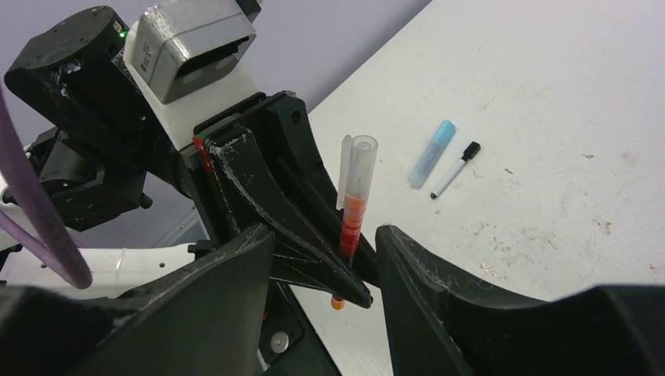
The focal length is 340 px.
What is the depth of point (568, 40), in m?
0.524
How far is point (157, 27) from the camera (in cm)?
12.5
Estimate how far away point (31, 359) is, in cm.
3.3
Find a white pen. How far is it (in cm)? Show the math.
Pixel: (472, 150)
Edges: (433, 199), (477, 143)
Size in pixels = √((477 - 433)² + (199 - 143)²) = 71 px
Physical size ≈ 10.5 cm
Distance = focal length · physical size / size in pixels = 340 · 10.5 / 71 = 50.3 cm
